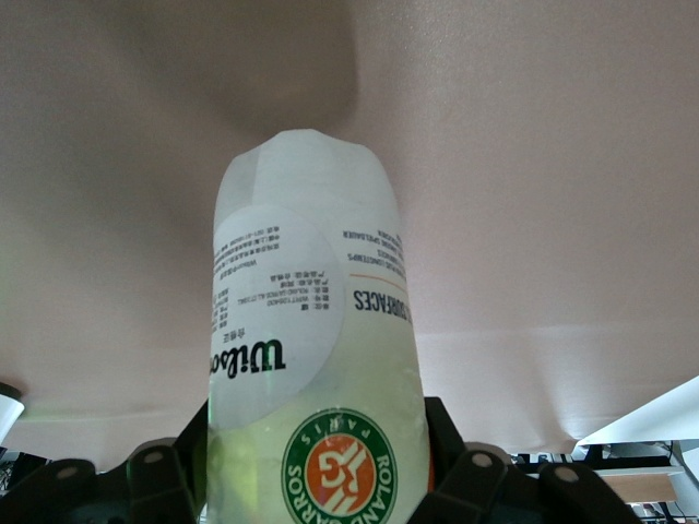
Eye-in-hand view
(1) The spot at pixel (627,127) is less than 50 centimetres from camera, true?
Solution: yes
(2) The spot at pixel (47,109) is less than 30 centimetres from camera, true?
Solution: yes
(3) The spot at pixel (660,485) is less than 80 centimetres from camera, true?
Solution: no
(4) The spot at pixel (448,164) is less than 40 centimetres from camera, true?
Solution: yes
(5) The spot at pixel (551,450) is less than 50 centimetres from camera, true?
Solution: no
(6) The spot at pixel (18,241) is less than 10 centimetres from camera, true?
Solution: no
